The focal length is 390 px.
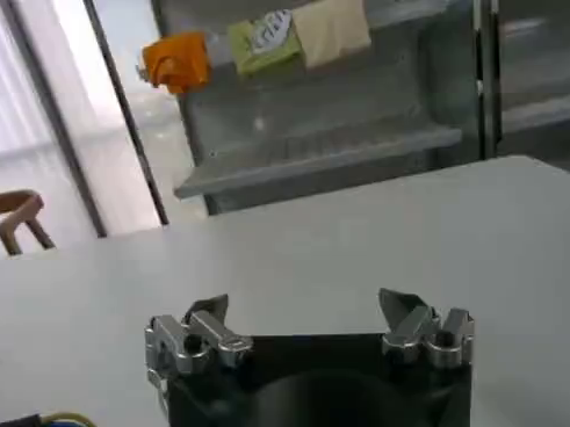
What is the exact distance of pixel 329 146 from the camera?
127.1 centimetres

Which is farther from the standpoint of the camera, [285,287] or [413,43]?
[413,43]

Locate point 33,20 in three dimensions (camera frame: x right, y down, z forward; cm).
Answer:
(-108.9, -83.5, 169.9)

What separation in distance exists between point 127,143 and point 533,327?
1.87 m

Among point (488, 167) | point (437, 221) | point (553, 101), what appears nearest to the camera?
point (437, 221)

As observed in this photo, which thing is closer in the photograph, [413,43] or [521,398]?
[521,398]

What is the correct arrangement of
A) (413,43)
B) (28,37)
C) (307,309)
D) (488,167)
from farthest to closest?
1. (28,37)
2. (413,43)
3. (488,167)
4. (307,309)

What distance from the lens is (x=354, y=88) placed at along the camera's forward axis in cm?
145.9

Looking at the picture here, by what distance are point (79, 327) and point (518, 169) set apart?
615 mm

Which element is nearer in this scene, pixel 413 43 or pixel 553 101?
pixel 553 101

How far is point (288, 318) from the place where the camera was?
0.35 meters

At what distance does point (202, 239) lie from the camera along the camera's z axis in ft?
1.94

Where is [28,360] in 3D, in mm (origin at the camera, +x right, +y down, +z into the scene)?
(-256, 147, 386)

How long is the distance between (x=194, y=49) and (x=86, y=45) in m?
0.91

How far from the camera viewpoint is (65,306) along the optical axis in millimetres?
483

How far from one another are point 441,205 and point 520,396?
1.032 feet

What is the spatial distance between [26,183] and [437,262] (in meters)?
2.16

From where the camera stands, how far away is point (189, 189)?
1.22 meters

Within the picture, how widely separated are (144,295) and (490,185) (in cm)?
48.1

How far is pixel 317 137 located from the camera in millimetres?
1430

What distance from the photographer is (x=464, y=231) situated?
1.392 ft

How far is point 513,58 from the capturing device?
4.462 feet

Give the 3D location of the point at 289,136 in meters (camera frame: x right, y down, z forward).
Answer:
(0.020, -0.307, 1.542)
